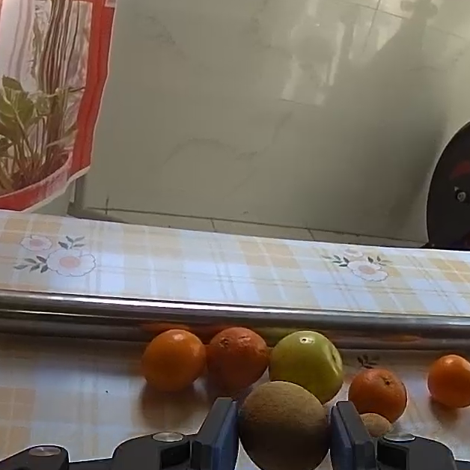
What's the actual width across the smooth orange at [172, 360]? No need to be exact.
4 cm.
